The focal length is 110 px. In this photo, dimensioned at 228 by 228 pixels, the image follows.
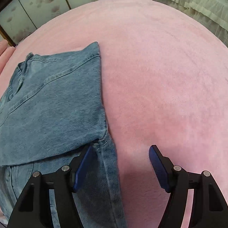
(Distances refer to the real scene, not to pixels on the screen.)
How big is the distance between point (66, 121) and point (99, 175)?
3.70 inches

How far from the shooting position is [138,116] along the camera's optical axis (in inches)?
5.71

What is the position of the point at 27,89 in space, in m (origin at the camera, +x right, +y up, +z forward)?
(-0.231, 0.067, 0.213)

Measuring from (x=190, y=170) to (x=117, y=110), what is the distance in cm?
13.8

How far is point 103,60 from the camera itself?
19.6cm

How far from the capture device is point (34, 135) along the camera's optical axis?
159 millimetres

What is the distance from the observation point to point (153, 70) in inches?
6.65

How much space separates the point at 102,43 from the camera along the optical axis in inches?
8.81

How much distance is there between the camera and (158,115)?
0.461ft

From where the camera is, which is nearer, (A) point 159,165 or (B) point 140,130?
(A) point 159,165

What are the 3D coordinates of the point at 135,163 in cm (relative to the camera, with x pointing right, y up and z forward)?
(2.7, -6.2, 12.3)

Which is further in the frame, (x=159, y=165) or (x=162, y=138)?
(x=162, y=138)

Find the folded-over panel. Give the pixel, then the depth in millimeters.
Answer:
(54, 114), 169 millimeters

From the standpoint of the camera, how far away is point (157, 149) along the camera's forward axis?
10.3cm

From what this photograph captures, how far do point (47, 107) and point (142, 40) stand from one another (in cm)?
25.4

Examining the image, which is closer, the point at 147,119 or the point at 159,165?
the point at 159,165

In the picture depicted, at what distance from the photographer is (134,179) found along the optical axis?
0.380 feet

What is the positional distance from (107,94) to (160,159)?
0.387ft
